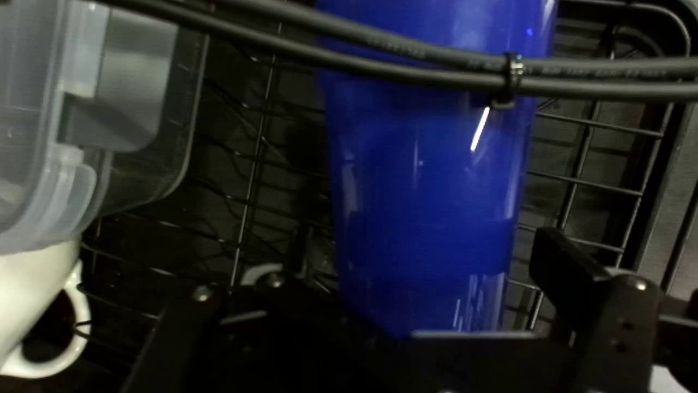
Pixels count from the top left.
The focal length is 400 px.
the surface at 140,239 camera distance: 0.28 m.
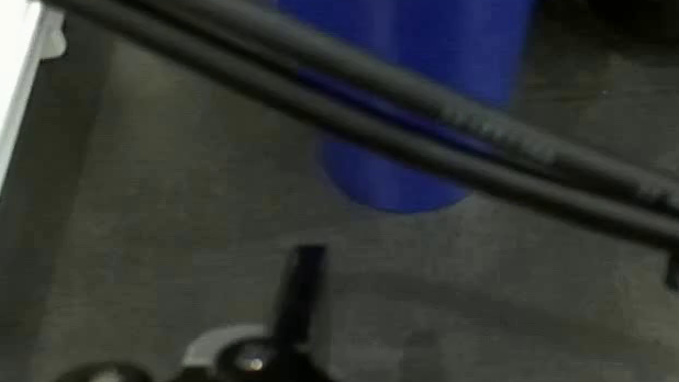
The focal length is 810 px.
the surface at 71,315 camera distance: 0.27 m.
